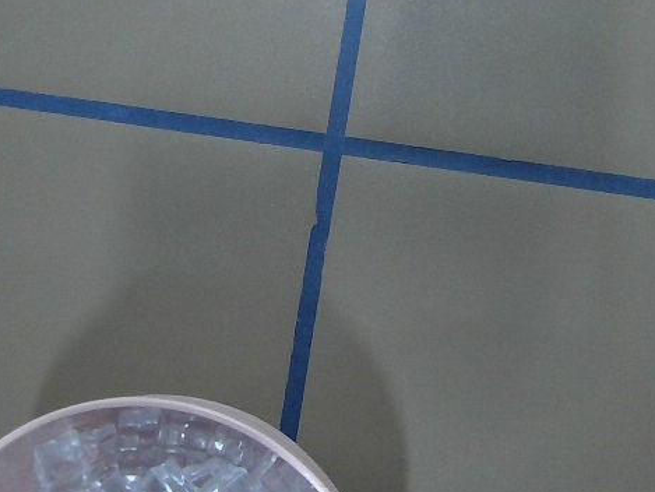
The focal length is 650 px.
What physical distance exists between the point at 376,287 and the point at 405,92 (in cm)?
10.5

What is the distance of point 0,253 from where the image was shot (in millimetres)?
361

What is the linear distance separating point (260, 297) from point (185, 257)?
4.7 cm

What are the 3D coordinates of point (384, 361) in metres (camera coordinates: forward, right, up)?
(0.345, 0.030, -0.061)

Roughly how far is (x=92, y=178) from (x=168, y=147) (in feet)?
0.150

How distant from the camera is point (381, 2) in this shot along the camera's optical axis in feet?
1.130

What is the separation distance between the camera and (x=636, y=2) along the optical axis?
1.096 ft

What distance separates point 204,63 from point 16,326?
0.179 meters

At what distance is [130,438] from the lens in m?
0.299

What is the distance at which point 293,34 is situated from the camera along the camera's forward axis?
0.348m

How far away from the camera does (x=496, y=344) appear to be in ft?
1.116

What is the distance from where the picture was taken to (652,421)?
1.097 feet

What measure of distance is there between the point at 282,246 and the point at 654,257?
0.194m

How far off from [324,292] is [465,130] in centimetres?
11.4

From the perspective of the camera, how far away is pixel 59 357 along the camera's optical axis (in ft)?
1.177

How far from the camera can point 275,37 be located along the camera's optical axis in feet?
1.145

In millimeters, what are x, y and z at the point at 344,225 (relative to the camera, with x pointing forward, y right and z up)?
(346, 9, 11)

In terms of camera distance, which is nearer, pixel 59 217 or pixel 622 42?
pixel 622 42

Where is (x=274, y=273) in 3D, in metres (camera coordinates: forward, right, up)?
(0.349, -0.029, -0.015)
